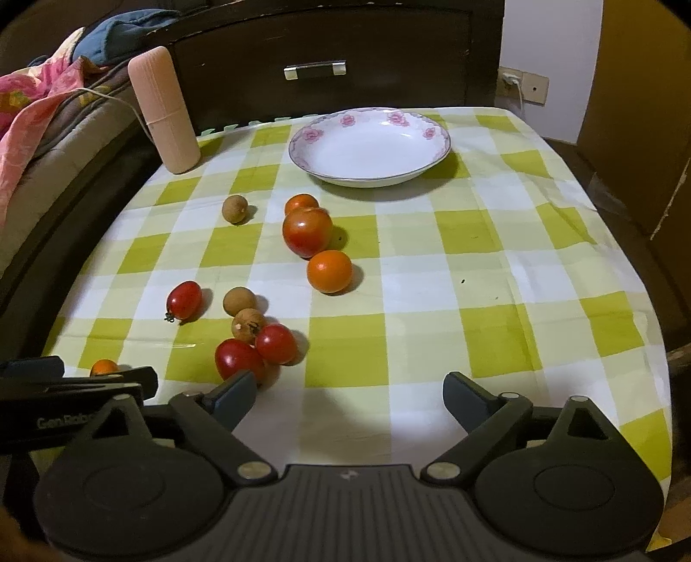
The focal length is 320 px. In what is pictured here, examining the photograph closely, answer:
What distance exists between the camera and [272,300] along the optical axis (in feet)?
0.826

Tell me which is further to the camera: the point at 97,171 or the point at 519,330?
the point at 97,171

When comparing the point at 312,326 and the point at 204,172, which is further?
the point at 204,172

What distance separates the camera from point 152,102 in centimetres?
29.0

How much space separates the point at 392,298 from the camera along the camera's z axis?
244mm

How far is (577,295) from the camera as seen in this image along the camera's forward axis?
8.77 inches

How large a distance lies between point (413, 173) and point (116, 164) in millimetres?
420

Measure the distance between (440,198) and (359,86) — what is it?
0.827 feet

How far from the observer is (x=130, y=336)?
23.6 centimetres

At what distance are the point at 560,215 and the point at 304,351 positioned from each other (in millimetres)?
281

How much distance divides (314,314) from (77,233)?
0.334 metres

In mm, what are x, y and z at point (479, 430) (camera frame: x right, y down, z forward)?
(32, 32, 70)

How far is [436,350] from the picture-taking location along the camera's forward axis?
215 mm

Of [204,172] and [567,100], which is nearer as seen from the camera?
[204,172]

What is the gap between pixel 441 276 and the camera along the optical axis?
0.828 feet

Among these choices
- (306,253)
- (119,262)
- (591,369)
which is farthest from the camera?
(119,262)

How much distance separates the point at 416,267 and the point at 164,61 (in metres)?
0.385

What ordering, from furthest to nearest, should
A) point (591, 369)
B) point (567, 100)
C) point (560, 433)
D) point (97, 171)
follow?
point (567, 100) > point (97, 171) > point (591, 369) > point (560, 433)

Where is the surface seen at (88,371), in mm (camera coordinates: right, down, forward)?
(-234, 64, 215)

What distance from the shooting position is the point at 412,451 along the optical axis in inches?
6.92

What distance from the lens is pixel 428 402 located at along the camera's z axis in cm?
19.4

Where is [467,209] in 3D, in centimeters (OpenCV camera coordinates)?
(11.8, -9.0, 29.5)
